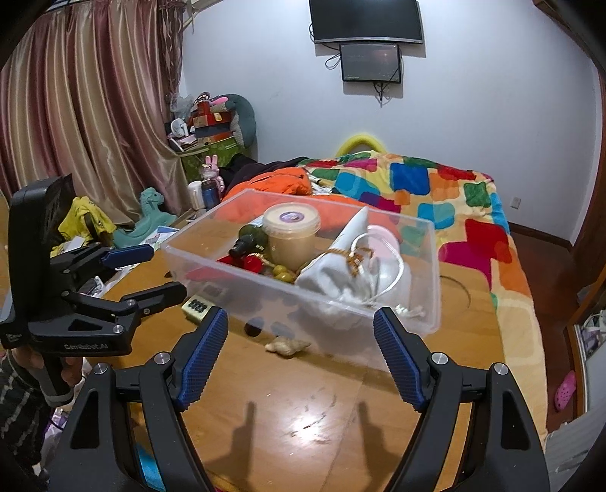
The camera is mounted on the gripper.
Of the two, the spot at pixel (180, 182) and the spot at pixel (140, 242), the farther is the spot at pixel (180, 182).
The spot at pixel (479, 160) lies at roughly 121 cm from the camera.
Measured from the camera, the closer of the spot at pixel (130, 304) and the spot at pixel (126, 205) is the spot at pixel (130, 304).
The spot at pixel (233, 61) sits 142 cm from the camera.
